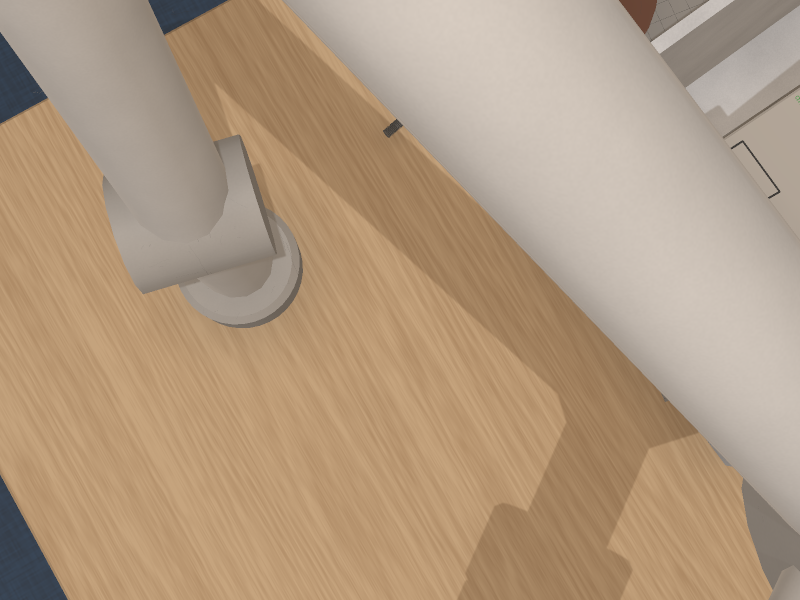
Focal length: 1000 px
Q1. dist the spot at x=329, y=504 to the spot at x=500, y=590 in m? Digits only.
A1. 0.110

Q2. What's the depth of the spot at x=329, y=281 in this frame in m? Digits only.
A2. 0.593

Q3. Can you tell how far the spot at x=595, y=110 is from the camera in m? Digits only.
A3. 0.158

